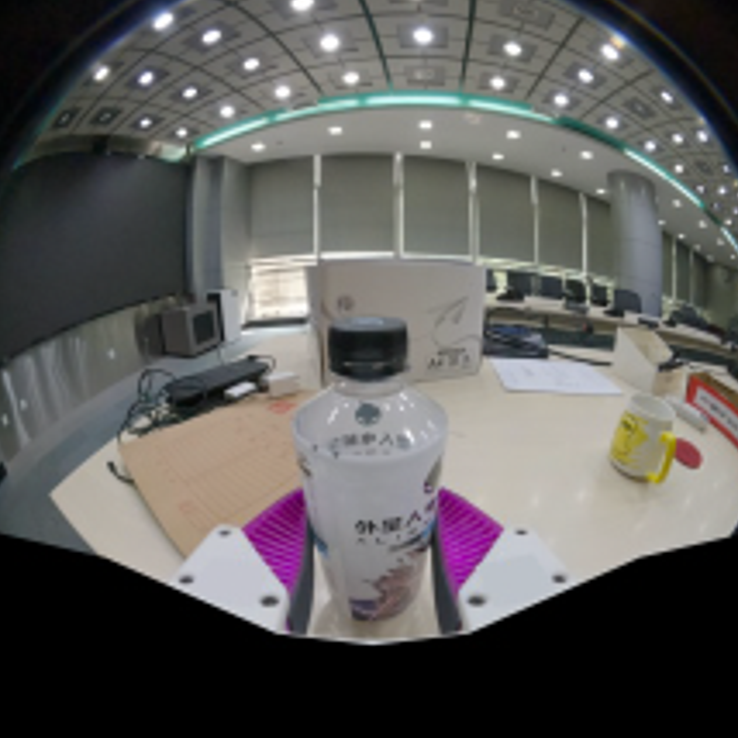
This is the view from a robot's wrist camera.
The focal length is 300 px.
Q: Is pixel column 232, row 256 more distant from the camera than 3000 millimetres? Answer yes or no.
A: yes
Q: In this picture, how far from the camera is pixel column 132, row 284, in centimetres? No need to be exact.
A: The z-distance from the camera to pixel column 132, row 284 is 263 centimetres.
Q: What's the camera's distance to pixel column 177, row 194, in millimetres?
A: From the lens, pixel column 177, row 194 is about 2999 millimetres away.
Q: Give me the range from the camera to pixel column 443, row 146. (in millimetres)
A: Pixel column 443, row 146 sits 3732 millimetres from the camera.
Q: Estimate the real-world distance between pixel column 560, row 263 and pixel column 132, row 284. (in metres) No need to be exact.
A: Measured in 3D, the distance from pixel column 560, row 263 to pixel column 132, row 284 is 7.21 metres.
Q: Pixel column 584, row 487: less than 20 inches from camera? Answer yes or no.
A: yes
